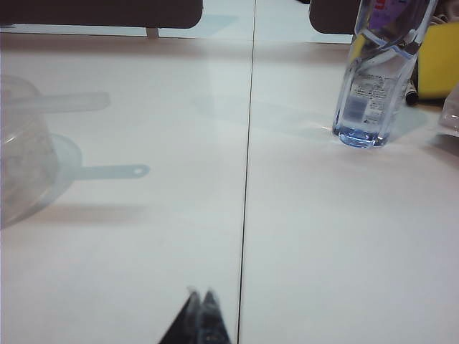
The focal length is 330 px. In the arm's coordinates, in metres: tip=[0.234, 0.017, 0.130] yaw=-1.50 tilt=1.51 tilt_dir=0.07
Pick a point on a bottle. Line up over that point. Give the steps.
Bottle: at (376, 71)
Going straight down, the gripper lands: below the image
Error right in the image ≈ 0.143 m
Error up in the image ≈ 0.264 m
Image right, in the arm's axes = (cos(yaw), sin(yaw)) = (cos(-1.50), sin(-1.50)) = (0.071, -0.997)
Image up, in the arm's axes = (-sin(yaw), cos(yaw)) = (0.997, 0.071)
Move = error right × image right + error up × image up = 0.143 × (0.071, -0.997) + 0.264 × (0.997, 0.071) = (0.273, -0.124) m
New position = tip + move = (0.234, 0.017) + (0.273, -0.124) = (0.507, -0.107) m
Length of the move = √(0.273² + (-0.124)²) = 0.300 m
Lined up already (within 0.02 m)? 0.300 ≥ 0.02, so no
